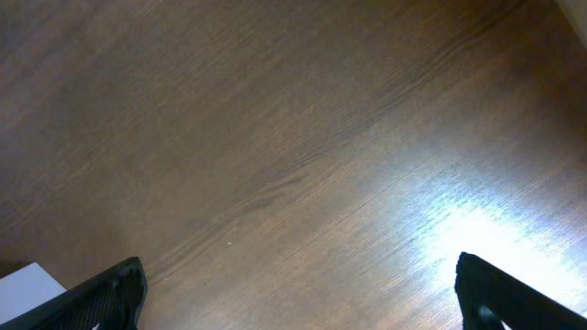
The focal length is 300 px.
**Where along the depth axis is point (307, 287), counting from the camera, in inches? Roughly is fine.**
The camera is 16 inches from point (307, 287).

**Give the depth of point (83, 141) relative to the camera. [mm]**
It's about 374 millimeters away.

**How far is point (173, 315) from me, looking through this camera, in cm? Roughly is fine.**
Roughly 40 centimeters from the viewpoint.

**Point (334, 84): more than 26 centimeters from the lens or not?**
yes

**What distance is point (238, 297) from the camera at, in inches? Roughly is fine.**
Somewhere near 16 inches.

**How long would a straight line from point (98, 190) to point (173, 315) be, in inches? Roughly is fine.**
Somewhere around 8 inches.

